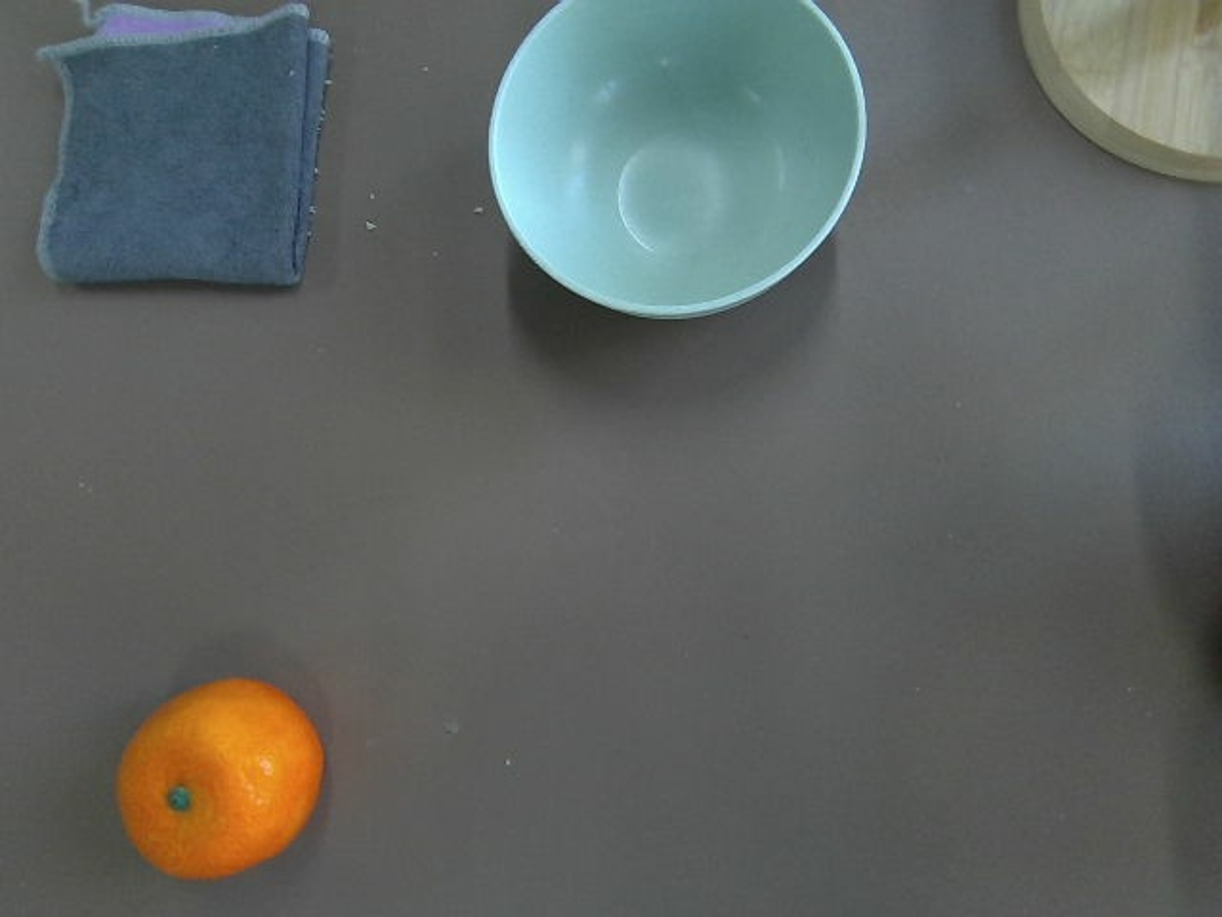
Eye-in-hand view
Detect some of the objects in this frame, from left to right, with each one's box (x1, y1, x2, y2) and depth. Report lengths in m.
1. blue folded cloth: [38, 4, 328, 285]; 0.398 m
2. orange tangerine: [116, 678, 325, 879]; 0.316 m
3. light teal bowl: [489, 0, 865, 317]; 0.363 m
4. round wooden board: [1020, 0, 1222, 181]; 0.338 m

